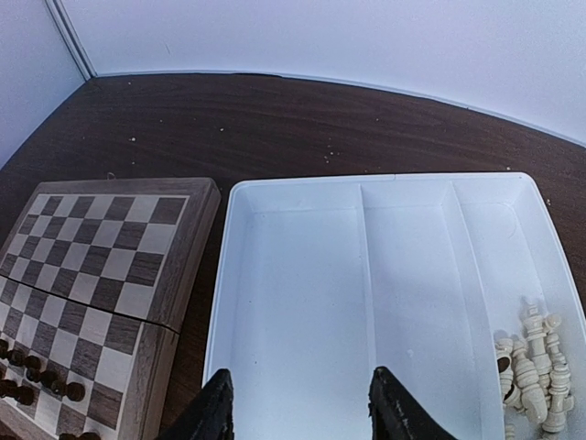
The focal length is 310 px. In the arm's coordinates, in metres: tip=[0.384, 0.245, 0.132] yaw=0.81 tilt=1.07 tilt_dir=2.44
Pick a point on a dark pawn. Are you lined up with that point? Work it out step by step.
Dark pawn: pixel (74, 390)
Spot straight below the gripper: (322, 402)
Offset right in the image ≈ -0.183 m
Offset up in the image ≈ -0.012 m (as if seen from straight overhead; perspective puts the point's pixel above the landing spot)
Image right, in the arm's axes = (cos(yaw), sin(yaw)) = (cos(0.81), sin(0.81)) = (0.689, 0.724)
Image up, in the arm's axes = (-sin(yaw), cos(yaw)) = (-0.724, 0.689)
Move = offset right × image right + offset up × image up = -0.183 × (0.689, 0.724) + (-0.012) × (-0.724, 0.689) = (-0.117, -0.141) m
Target = tip + move = (0.384, 0.245) + (-0.117, -0.141) = (0.267, 0.104) m
Distance to move = √((-0.117)² + (-0.141)²) = 0.183 m
Lined up (within 0.02 m)? 0.183 ≥ 0.02, so no
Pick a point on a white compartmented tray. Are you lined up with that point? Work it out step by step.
White compartmented tray: pixel (349, 275)
Spot straight below the gripper: (322, 402)
Offset right in the image ≈ 0.025 m
Offset up in the image ≈ 0.096 m
Image right, in the arm's axes = (cos(yaw), sin(yaw)) = (cos(0.81), sin(0.81)) = (0.689, 0.724)
Image up, in the arm's axes = (-sin(yaw), cos(yaw)) = (-0.724, 0.689)
Move = offset right × image right + offset up × image up = 0.025 × (0.689, 0.724) + 0.096 × (-0.724, 0.689) = (-0.052, 0.084) m
Target = tip + move = (0.384, 0.245) + (-0.052, 0.084) = (0.332, 0.329) m
Distance to move = √((-0.052)² + 0.084²) = 0.099 m
Lined up (within 0.02 m)? 0.099 ≥ 0.02, so no
